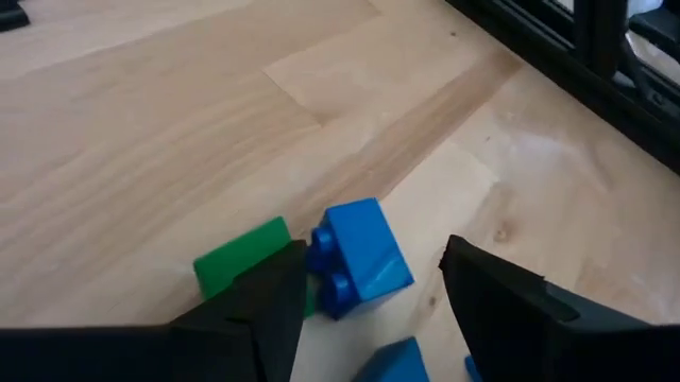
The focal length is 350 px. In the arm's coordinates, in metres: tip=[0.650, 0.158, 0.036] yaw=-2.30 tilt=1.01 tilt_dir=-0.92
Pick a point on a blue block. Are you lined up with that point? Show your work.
Blue block: at (361, 255)
Spot straight below the gripper: (374, 250)
Offset right in the picture ≈ -0.005 m
Offset up in the picture ≈ -0.002 m
Picture right, in the arm's axes = (cos(yaw), sin(yaw)) = (cos(-2.30), sin(-2.30)) = (-0.666, -0.746)
Picture up, in the arm's axes = (-sin(yaw), cos(yaw)) = (0.746, -0.666)
Move = offset right × picture right + offset up × picture up = -0.005 × (-0.666, -0.746) + (-0.002) × (0.746, -0.666) = (0.002, 0.005) m
New position = tip + move = (0.650, 0.158) + (0.002, 0.005) = (0.652, 0.163) m
Length of the move = √(0.002² + 0.005²) = 0.005 m
Lined up (within 0.02 m)? 0.005 < 0.02, so yes
